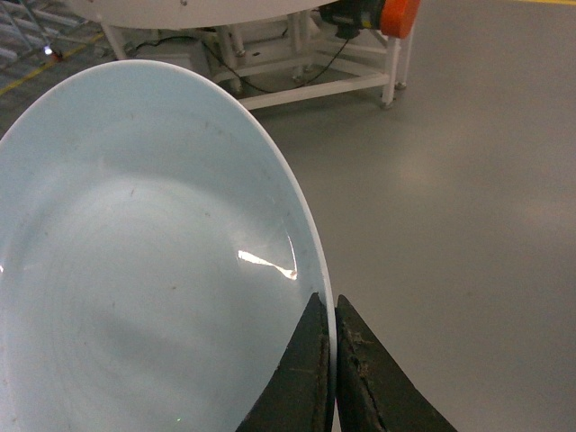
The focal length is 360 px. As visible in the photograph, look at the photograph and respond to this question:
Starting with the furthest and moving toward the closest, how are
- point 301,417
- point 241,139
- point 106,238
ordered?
point 106,238
point 241,139
point 301,417

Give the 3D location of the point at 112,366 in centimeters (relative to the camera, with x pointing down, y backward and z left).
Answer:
(5.3, -13.3, 6.8)

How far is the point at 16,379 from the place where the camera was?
0.467ft

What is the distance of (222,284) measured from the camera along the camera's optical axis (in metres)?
0.122

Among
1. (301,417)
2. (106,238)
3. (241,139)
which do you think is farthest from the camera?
(106,238)

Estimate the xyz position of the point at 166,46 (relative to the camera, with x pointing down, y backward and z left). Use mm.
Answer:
(-668, -1357, 481)

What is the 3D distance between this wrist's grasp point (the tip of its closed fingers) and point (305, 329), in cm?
2.3

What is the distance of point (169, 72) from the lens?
0.119 meters

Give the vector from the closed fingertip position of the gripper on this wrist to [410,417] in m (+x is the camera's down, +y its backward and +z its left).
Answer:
(0.011, 0.039, -0.011)

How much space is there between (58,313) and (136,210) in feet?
0.177

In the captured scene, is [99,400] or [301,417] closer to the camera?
[301,417]

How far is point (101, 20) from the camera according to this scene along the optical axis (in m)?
1.211

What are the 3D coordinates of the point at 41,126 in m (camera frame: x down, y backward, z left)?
(-0.038, -0.143, 0.100)

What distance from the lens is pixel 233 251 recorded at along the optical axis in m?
0.122

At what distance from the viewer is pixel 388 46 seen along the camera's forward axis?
1.515m

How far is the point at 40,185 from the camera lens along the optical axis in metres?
0.152

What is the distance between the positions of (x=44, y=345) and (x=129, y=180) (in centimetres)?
7.5

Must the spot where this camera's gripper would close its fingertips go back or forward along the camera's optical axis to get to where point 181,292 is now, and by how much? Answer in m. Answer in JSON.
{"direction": "forward", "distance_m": 0.026}

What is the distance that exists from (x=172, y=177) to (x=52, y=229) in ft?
0.205

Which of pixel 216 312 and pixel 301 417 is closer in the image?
pixel 301 417

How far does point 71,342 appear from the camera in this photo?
142 millimetres

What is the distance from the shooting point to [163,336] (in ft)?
0.418

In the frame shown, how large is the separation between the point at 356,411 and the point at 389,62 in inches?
67.50

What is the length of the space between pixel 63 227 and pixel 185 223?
0.202 feet

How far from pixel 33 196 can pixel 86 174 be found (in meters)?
0.026

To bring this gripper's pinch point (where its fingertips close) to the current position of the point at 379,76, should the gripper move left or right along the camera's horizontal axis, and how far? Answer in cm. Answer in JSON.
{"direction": "right", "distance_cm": 37.1}

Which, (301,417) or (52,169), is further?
(52,169)
